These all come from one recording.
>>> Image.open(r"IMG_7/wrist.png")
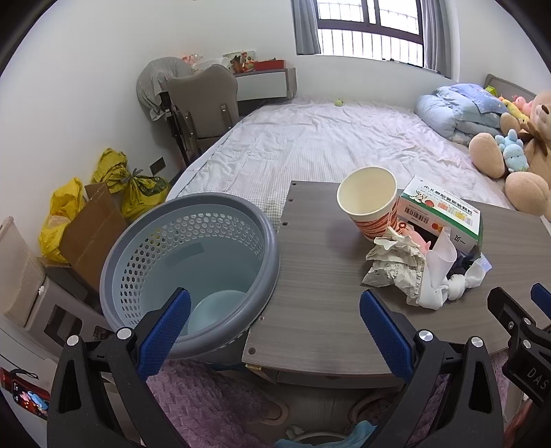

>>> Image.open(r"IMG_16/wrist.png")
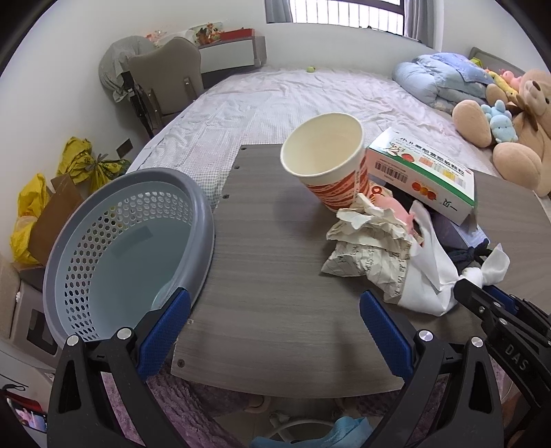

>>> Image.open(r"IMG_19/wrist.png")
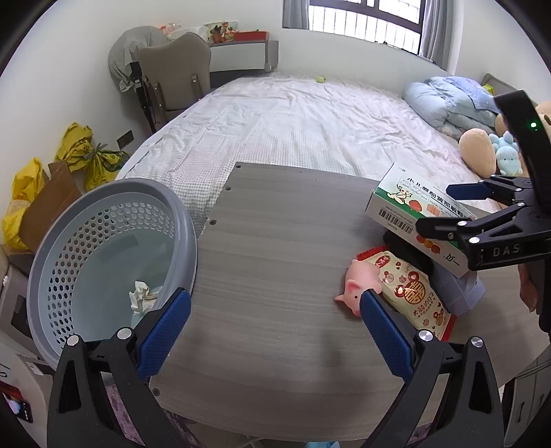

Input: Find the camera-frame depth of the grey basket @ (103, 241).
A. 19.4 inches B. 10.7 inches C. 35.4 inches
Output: B
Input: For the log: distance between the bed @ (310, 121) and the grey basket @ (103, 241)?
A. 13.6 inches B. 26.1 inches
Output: B
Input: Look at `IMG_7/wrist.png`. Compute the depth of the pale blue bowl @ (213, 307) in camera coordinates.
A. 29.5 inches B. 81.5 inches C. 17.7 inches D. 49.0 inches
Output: C
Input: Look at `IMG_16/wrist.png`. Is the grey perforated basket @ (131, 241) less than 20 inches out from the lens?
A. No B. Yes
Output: B
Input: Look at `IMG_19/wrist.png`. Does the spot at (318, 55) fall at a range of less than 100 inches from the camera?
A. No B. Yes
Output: B
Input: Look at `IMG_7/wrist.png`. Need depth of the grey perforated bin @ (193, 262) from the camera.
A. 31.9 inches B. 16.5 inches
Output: B
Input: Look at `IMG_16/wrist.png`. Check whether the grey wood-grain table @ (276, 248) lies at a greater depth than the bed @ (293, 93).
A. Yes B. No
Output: B
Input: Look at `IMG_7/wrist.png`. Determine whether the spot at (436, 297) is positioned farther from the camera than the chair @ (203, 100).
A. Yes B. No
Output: B
